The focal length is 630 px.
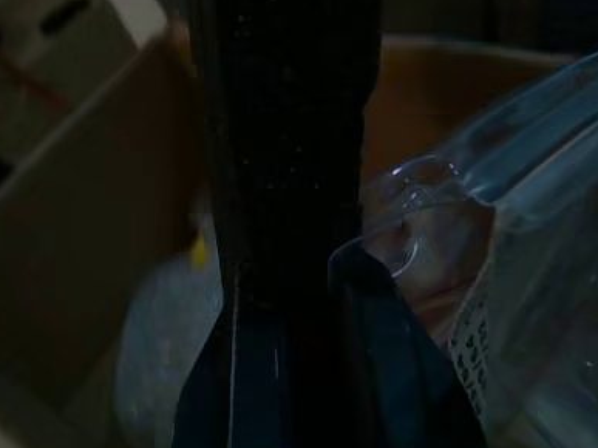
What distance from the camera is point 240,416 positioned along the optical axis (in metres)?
0.069

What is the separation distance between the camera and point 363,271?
0.293 ft

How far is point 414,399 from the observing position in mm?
71

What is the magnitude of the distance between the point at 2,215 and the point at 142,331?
134 mm

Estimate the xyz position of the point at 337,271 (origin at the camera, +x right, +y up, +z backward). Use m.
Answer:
(0.005, -0.006, -0.087)

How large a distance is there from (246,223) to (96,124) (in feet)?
1.413

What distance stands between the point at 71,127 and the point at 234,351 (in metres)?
0.430

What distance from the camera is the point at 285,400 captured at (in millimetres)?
71

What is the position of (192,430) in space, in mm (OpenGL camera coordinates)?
(-12, -23, -70)

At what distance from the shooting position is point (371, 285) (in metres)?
0.087

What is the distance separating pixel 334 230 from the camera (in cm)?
8.5

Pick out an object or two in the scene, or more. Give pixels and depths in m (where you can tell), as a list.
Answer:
- black sheet [285,50]: 0.075 m
- clear bag [547,298]

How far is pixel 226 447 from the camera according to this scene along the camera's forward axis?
0.067m

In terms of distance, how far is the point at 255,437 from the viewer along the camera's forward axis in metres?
0.067
